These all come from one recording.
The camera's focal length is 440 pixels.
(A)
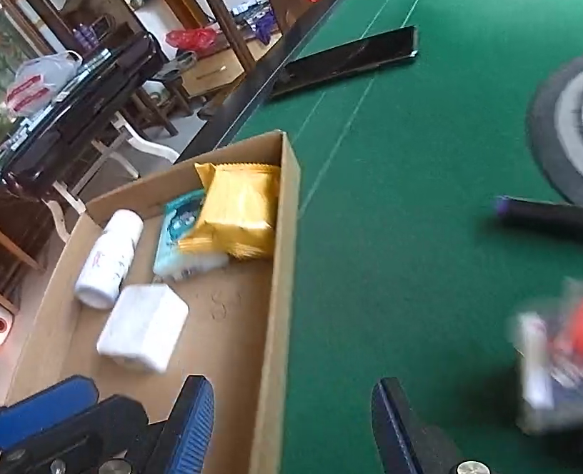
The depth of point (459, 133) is 0.282 m.
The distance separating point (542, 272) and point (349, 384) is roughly 0.109 m.
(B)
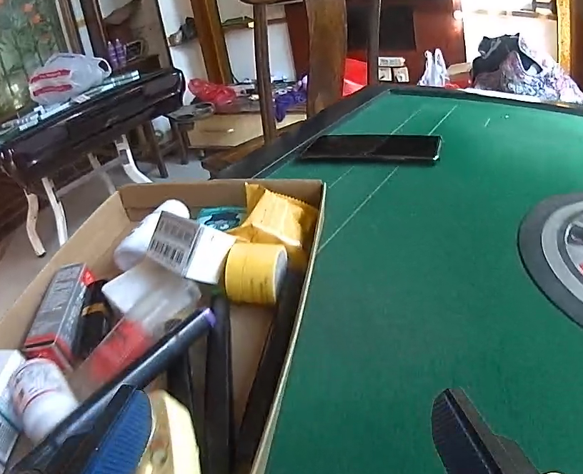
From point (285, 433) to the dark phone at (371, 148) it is 0.363 m.
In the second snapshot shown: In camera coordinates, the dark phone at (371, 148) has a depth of 0.493 m.
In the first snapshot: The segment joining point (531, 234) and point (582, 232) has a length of 0.029 m.
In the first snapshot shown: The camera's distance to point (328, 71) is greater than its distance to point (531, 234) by 0.216 m.
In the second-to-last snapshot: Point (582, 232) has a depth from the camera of 0.185 m.
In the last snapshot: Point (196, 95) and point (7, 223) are 1.479 m apart.
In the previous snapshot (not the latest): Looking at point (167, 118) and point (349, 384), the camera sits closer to point (349, 384).
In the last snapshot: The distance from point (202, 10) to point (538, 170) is 2.787 m.
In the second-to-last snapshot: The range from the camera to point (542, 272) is 0.188 m.
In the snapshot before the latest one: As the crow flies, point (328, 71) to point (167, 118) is 2.576 m.
